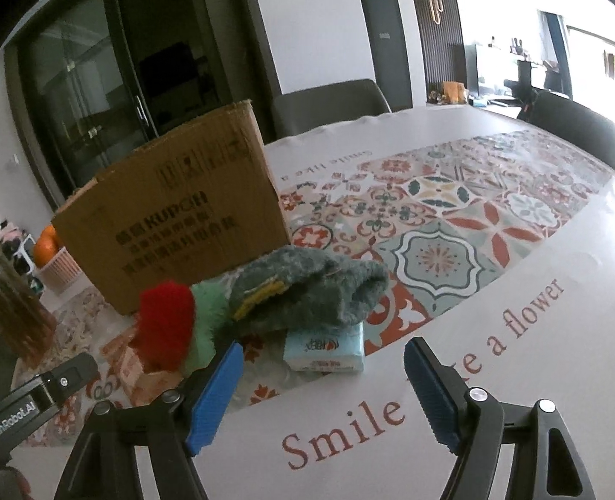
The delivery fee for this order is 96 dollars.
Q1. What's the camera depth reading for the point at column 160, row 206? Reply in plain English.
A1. About 21.2 centimetres.

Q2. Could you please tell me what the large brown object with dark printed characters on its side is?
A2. A cardboard box

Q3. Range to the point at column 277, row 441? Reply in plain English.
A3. 13.9 centimetres, roughly.

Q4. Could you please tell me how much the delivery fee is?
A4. The delivery fee is 96 dollars.

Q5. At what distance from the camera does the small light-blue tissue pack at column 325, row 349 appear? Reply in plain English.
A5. About 15.6 centimetres from the camera.

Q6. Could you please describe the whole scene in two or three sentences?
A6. A table with a patterned, tile-like covering stands in a room, with dark chairs around it and a glass door in the background. On the table are a brown box, a fuzzy grey cloth-like item, something fluffy in red and green, and a small light-blue pack. Dark gripper fingers reach in from the bottom of the view.

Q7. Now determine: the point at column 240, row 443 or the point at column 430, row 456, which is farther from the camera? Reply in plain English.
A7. The point at column 240, row 443 sits farther back.

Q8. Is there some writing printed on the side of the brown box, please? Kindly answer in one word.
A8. Yes

